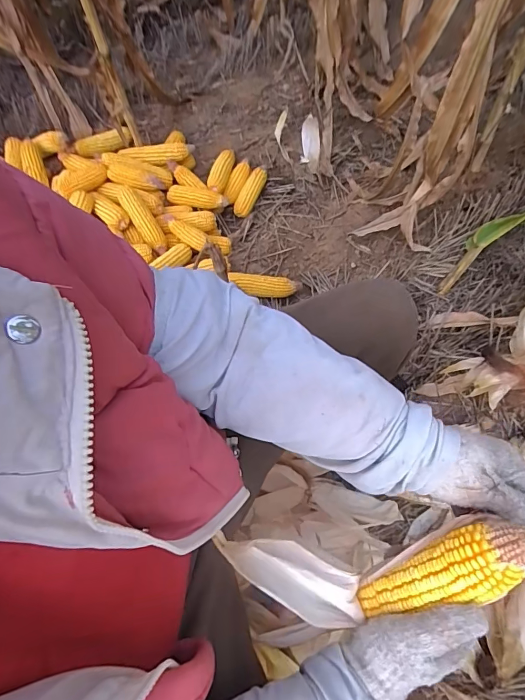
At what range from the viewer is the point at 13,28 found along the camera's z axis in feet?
4.030

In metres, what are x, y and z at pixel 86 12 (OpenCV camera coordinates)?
(-0.399, -0.774, 0.965)

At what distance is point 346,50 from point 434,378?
3.239 feet

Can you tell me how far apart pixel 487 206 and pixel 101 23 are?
1.099m

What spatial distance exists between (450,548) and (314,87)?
4.510ft

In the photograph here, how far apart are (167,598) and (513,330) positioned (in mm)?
894

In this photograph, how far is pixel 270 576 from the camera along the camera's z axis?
0.376 metres

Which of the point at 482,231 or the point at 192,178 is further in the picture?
the point at 192,178

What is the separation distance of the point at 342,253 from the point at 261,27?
1114 millimetres

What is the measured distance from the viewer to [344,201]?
3.940 ft

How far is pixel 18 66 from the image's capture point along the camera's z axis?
59.04 inches

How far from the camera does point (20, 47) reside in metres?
1.276

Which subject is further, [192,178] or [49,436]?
[192,178]

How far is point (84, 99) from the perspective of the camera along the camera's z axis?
1401 mm

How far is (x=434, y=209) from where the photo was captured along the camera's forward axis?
1.130m

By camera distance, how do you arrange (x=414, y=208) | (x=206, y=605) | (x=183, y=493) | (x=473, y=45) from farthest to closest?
1. (x=414, y=208)
2. (x=473, y=45)
3. (x=206, y=605)
4. (x=183, y=493)

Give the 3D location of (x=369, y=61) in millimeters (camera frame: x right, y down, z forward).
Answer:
(398, -1056, 1465)

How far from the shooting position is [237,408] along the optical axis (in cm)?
36.6

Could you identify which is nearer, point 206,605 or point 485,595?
point 485,595

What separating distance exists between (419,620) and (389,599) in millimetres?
37

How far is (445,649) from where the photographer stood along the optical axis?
307 millimetres

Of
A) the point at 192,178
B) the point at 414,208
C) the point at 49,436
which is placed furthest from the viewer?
the point at 192,178

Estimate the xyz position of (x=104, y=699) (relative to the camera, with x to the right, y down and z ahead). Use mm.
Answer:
(-75, 168, 202)
